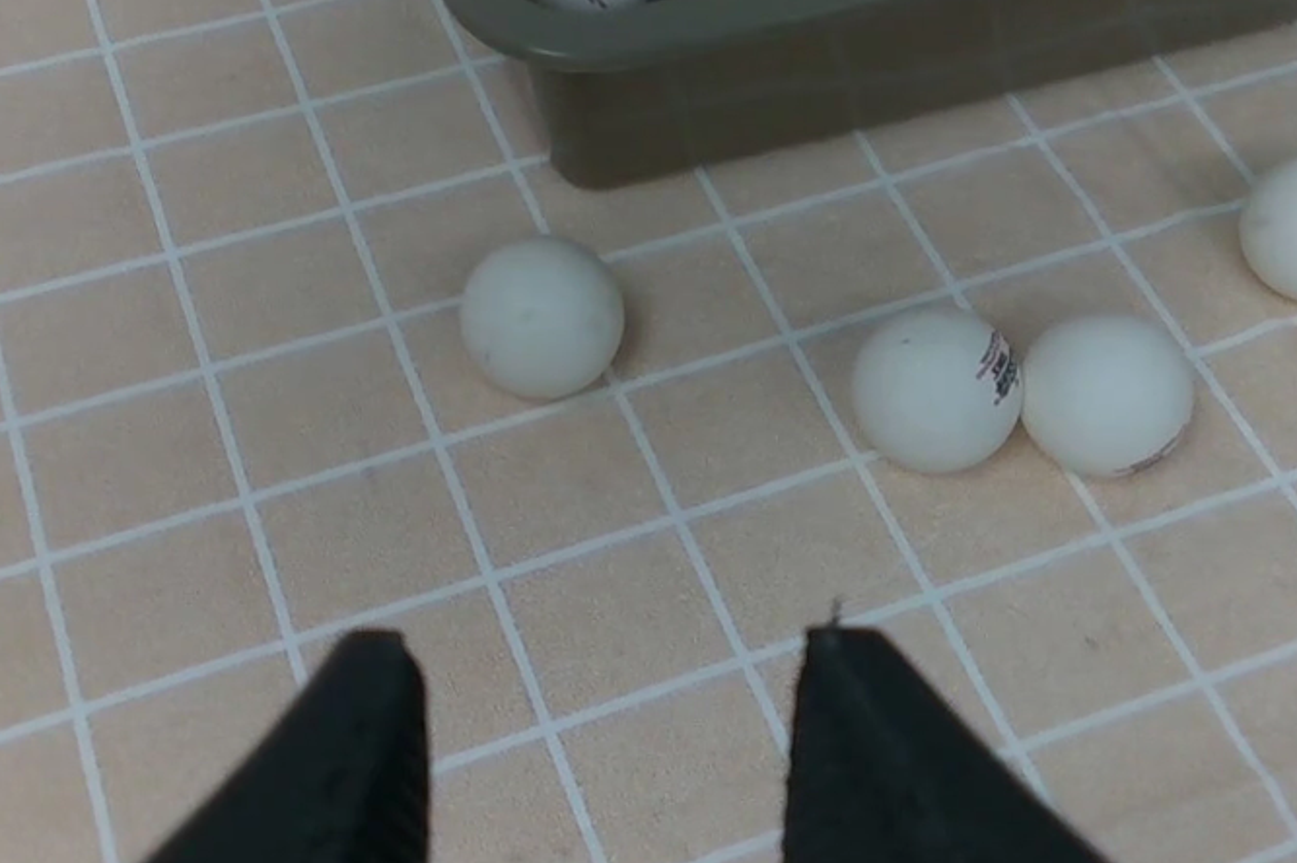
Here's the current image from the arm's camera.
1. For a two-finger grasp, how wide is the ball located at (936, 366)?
3.9 centimeters
